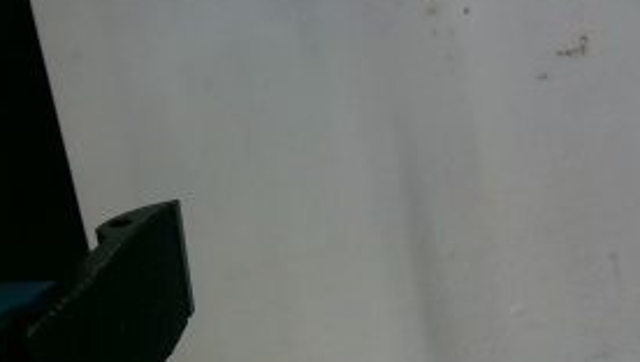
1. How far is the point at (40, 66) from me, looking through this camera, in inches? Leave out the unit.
12.3
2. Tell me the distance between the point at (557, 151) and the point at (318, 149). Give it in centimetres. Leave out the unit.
10.7
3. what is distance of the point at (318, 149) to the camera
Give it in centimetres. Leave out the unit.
23.2
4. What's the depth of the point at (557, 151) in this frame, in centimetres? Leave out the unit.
21.3
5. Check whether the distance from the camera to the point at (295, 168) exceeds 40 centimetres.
no
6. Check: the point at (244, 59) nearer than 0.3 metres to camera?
yes
